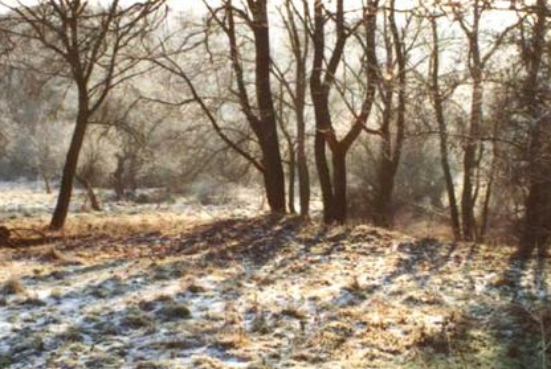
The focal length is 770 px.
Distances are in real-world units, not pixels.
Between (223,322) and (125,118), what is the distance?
39.6ft

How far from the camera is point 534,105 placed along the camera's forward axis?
18.1 ft

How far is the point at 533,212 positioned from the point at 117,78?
11792 mm

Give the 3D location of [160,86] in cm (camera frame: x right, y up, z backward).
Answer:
(-309, 264, -2087)

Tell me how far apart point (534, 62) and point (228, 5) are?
35.5 ft

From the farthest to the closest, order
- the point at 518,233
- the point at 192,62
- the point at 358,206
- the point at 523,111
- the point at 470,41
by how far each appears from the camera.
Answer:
the point at 358,206, the point at 192,62, the point at 518,233, the point at 470,41, the point at 523,111

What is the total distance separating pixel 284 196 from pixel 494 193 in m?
10.1

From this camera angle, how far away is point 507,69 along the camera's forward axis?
626 centimetres

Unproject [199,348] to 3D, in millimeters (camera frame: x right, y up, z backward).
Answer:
(-675, -1455, -6759)

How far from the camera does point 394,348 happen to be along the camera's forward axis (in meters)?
7.05

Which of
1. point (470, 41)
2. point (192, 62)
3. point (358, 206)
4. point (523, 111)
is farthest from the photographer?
point (358, 206)

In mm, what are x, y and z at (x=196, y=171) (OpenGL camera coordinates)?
(-2032, 337, -19867)

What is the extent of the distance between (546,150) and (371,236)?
7.99m

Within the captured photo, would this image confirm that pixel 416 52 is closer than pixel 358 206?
Yes

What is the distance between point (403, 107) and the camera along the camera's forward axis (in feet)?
29.4

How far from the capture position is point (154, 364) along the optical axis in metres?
6.28

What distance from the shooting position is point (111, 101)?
77.7 feet

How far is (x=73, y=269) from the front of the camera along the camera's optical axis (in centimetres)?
990

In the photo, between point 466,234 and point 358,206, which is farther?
point 358,206

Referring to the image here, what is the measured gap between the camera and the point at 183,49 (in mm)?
15627

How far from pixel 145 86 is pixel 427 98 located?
65.2 feet

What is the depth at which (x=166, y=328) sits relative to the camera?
23.9ft

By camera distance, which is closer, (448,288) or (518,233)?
(448,288)
